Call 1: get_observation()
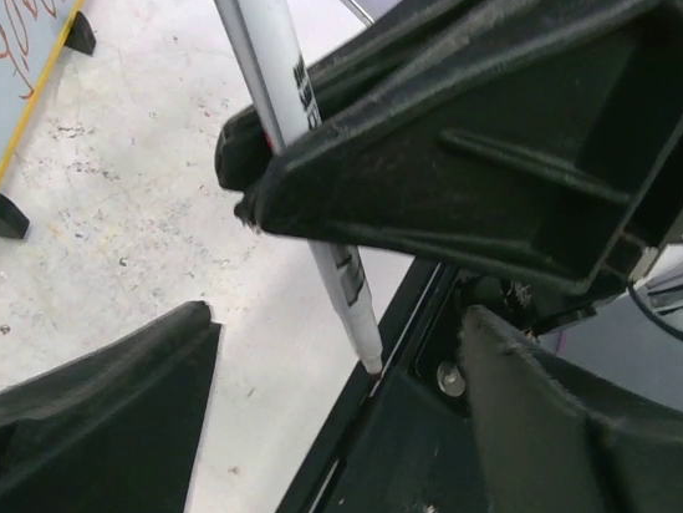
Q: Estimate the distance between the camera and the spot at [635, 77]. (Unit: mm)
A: 106 mm
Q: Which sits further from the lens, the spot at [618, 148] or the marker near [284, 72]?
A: the spot at [618, 148]
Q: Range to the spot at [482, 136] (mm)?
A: 101 mm
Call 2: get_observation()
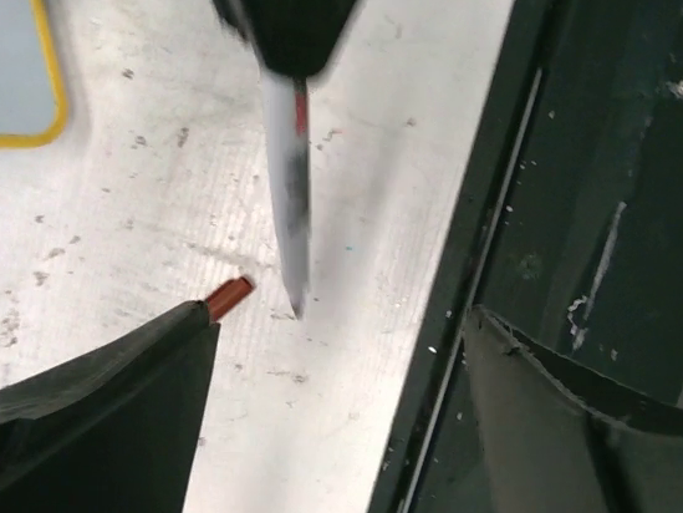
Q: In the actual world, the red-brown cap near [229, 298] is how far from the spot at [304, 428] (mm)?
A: 88 mm
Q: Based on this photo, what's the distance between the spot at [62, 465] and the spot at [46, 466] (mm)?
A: 4 mm
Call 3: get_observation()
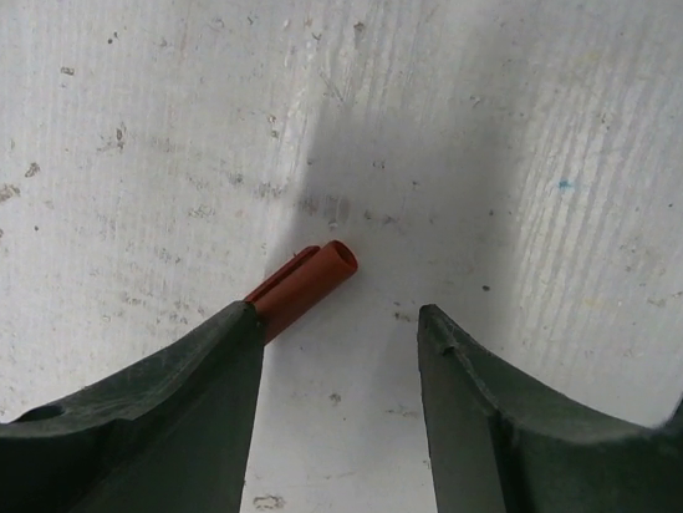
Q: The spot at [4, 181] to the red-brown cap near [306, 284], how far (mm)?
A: 100 mm
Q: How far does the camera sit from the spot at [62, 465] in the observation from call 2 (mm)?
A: 76 mm
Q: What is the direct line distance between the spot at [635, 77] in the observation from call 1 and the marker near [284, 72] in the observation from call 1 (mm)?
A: 72 mm
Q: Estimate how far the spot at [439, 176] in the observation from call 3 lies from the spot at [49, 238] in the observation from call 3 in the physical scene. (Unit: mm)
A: 122 mm
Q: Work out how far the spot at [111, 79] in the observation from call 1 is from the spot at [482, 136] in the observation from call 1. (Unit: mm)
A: 376 mm
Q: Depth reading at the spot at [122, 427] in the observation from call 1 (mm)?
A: 94 mm
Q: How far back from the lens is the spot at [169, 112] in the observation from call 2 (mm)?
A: 296 mm
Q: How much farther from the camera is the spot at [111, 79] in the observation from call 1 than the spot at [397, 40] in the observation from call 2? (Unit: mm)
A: 108 mm
